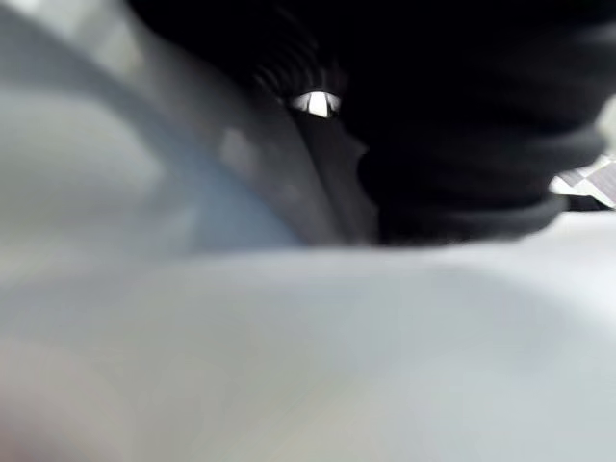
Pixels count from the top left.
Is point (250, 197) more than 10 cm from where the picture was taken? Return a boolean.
false
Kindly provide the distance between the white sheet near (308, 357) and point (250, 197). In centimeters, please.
approx. 4.2 cm
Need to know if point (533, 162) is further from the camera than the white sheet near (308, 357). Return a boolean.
true
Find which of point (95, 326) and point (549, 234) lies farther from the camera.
point (549, 234)
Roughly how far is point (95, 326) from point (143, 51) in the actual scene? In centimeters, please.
approx. 6.7 cm
